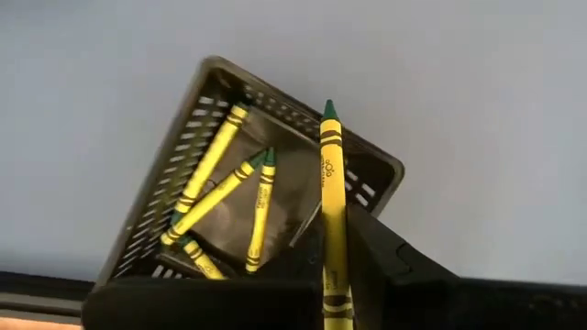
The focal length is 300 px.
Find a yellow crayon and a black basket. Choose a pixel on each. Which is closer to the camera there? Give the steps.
Yellow crayon: pixel (239, 174), depth ≈ 19.4 cm
Black basket: pixel (225, 85), depth ≈ 16.1 cm
Comparison: 16.1 < 19.4
Closer to the camera: black basket
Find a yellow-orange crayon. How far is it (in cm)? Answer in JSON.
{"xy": [337, 302], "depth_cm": 8.2}
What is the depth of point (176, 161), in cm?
15.7
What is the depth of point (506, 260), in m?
0.231
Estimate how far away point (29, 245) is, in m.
0.199
